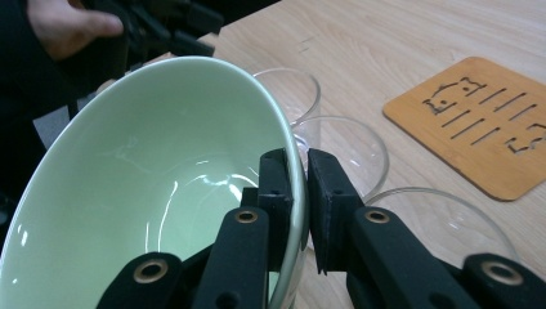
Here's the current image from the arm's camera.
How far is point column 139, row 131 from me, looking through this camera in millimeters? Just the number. 175
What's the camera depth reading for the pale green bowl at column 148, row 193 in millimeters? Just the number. 183
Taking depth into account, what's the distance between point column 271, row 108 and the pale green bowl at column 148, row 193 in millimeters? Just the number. 117
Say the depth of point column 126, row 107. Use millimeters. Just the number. 166
